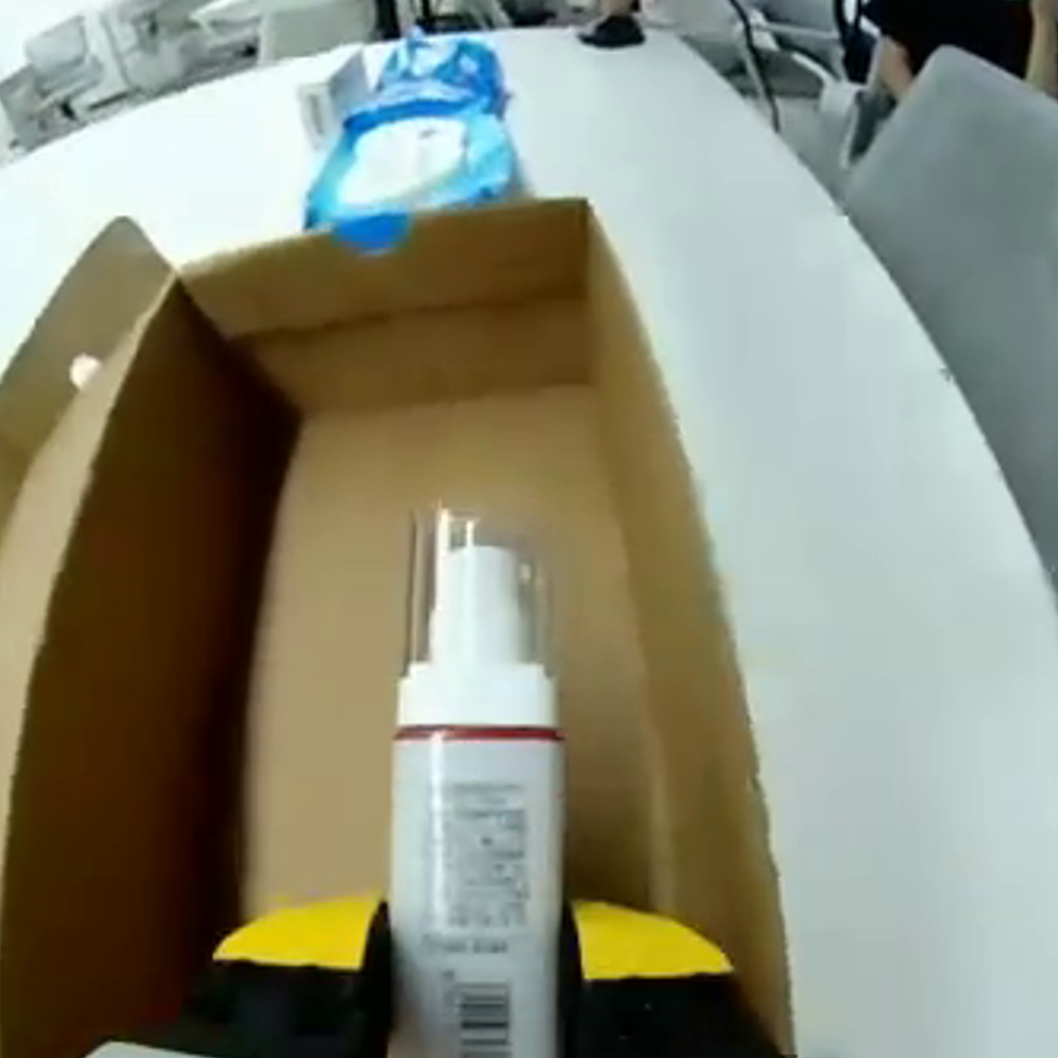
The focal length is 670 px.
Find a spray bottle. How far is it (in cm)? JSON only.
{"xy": [474, 900], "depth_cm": 9.5}
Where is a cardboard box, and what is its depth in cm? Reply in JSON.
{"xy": [128, 745], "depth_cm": 16.6}
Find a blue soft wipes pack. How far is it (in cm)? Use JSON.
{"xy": [424, 147], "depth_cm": 34.0}
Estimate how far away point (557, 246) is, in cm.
21.8
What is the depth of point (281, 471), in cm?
27.3
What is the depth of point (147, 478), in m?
0.192
